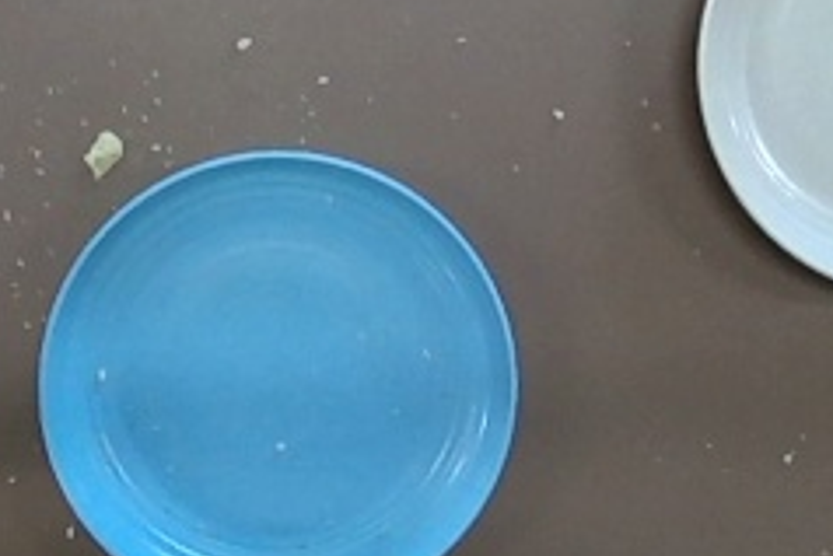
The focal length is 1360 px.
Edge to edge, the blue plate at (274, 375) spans 7.8 inches.
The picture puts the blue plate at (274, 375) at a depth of 22.9 inches.
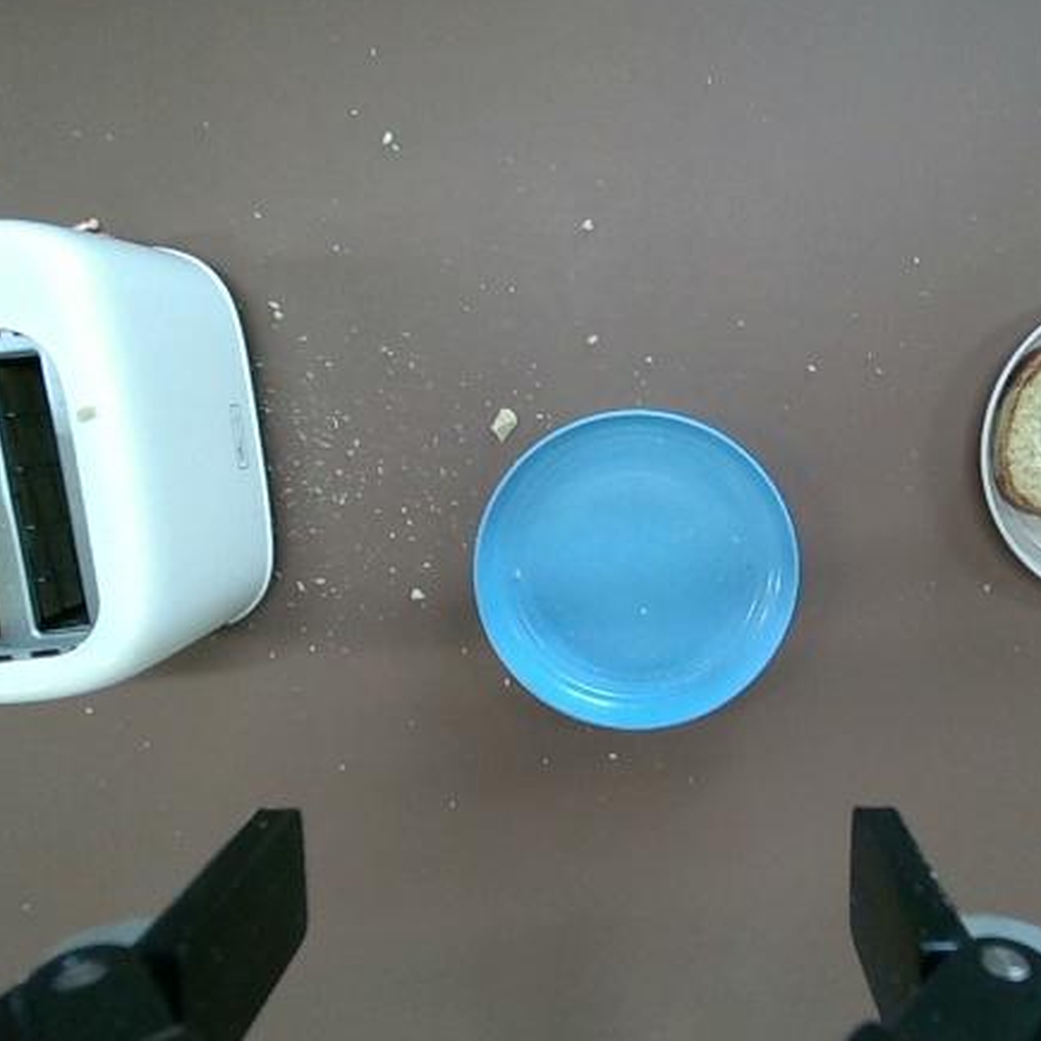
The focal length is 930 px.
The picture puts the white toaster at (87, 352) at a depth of 16.1 inches.
